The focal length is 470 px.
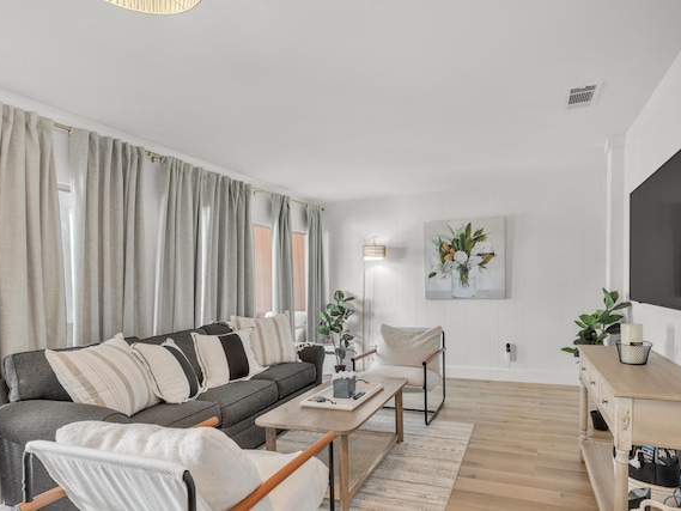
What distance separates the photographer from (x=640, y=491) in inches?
94.5

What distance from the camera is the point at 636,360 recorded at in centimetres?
249

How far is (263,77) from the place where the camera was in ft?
8.75

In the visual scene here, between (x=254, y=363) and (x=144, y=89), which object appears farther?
(x=254, y=363)

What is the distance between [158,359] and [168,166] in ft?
5.62

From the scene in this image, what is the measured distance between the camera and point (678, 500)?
229 centimetres

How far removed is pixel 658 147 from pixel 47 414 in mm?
3721

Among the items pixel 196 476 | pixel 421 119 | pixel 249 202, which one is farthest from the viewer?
pixel 249 202

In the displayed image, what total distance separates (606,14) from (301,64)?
1.44 metres

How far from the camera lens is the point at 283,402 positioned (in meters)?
3.87

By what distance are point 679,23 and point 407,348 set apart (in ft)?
11.1

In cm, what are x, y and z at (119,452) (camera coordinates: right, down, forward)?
(-66, 58, 138)

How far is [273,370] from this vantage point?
412 cm

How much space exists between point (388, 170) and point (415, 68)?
247cm

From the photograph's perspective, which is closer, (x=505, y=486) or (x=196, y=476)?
(x=196, y=476)

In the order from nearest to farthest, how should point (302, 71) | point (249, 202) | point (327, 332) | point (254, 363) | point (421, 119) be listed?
point (302, 71) → point (421, 119) → point (254, 363) → point (249, 202) → point (327, 332)

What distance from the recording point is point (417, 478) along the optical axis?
3.11m

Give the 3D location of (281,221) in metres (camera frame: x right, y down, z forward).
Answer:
(-0.73, -0.42, 5.83)

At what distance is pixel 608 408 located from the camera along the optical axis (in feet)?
7.21

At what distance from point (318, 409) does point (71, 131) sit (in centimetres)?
255

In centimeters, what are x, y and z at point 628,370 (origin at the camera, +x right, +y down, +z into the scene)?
(142, 57, 237)

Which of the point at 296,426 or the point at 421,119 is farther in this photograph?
the point at 421,119

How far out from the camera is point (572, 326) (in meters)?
5.74
